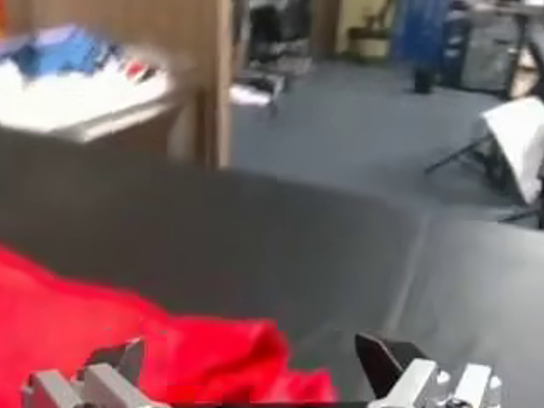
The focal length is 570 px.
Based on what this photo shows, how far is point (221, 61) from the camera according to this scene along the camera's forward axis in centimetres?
103.7

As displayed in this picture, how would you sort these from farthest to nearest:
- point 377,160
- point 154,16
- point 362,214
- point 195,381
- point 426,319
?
point 377,160
point 154,16
point 362,214
point 426,319
point 195,381

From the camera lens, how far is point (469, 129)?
4.23 metres

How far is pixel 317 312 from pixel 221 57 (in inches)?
29.80

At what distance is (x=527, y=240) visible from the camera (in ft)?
1.66

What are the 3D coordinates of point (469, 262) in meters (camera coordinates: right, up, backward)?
(0.152, -0.046, -0.455)

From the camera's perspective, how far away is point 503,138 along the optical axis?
2874mm

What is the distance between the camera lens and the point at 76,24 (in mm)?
1479

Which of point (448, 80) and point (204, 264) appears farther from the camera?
point (448, 80)

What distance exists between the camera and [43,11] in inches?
58.01

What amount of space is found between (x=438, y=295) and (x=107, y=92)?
2.397 feet

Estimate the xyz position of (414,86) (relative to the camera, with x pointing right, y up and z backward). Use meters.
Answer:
(1.400, 1.162, -5.809)

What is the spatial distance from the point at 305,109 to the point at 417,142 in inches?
40.11

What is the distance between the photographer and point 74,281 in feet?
1.23

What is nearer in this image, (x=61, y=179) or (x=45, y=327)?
(x=45, y=327)

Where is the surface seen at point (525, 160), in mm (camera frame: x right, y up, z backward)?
(1255, 213, -2933)

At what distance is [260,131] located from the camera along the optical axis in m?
3.82

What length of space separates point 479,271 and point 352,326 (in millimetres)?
137

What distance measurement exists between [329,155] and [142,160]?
2836 mm

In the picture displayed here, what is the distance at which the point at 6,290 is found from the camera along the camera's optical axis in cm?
28.9

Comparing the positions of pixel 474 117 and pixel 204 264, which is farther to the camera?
pixel 474 117

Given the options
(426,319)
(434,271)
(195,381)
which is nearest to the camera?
(195,381)

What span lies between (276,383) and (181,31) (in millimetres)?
1317
